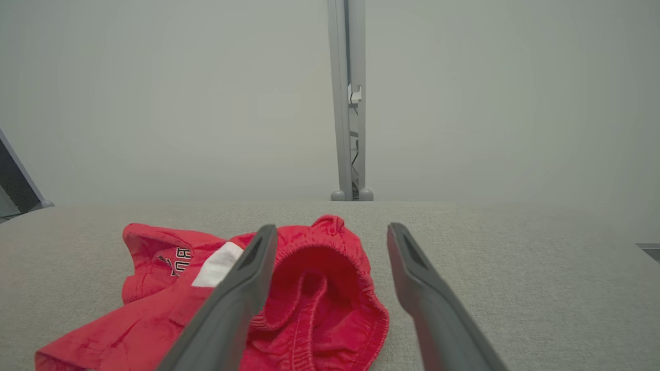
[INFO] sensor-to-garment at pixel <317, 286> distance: 207mm
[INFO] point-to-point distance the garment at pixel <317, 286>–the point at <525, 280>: 213mm
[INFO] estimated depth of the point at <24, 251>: 367mm
